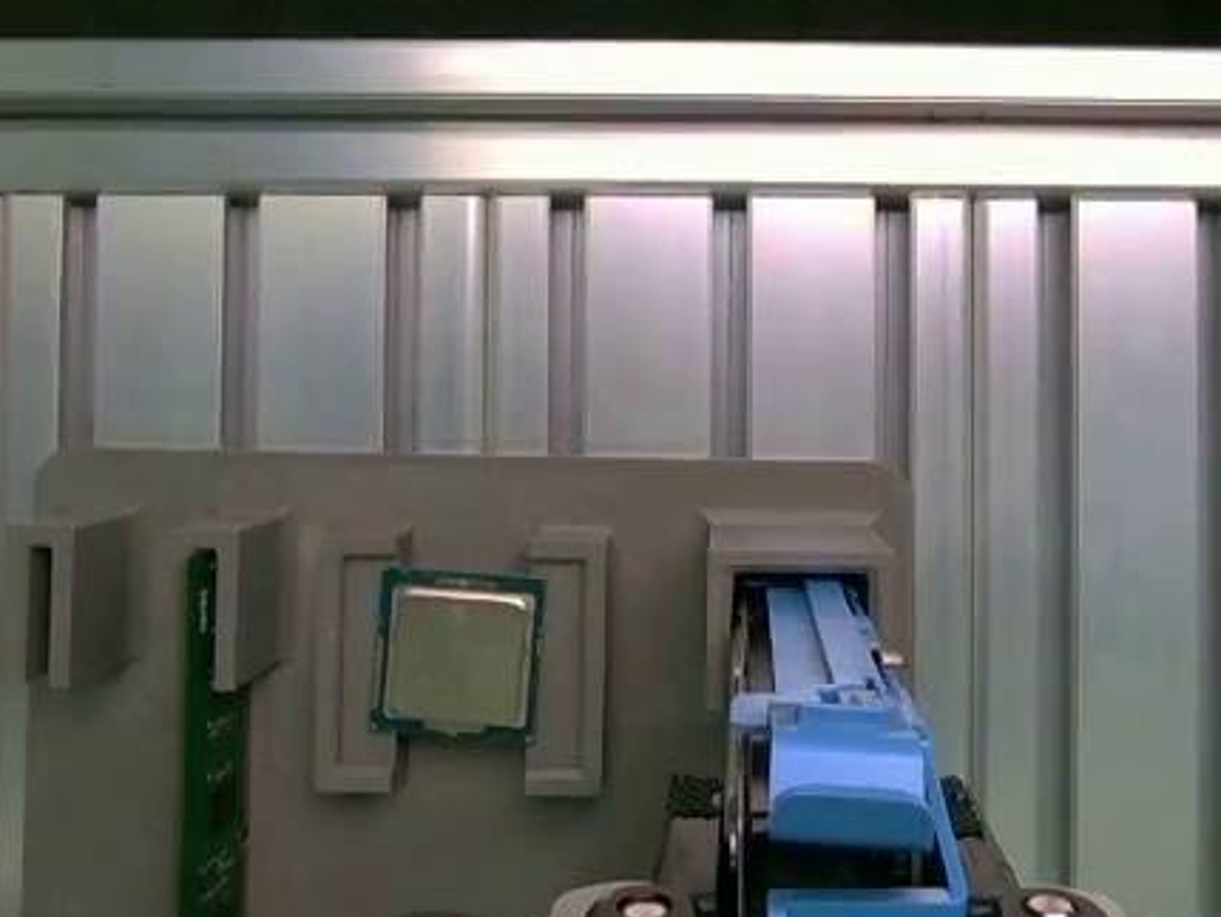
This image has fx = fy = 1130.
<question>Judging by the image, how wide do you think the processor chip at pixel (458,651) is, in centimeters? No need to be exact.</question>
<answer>4</answer>
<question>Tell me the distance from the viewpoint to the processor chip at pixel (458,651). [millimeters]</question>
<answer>249</answer>
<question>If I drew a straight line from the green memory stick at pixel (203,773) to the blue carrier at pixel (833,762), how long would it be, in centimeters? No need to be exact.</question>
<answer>18</answer>
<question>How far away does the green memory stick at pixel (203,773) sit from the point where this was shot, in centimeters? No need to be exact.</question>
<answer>24</answer>
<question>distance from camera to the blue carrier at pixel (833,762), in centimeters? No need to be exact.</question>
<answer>12</answer>
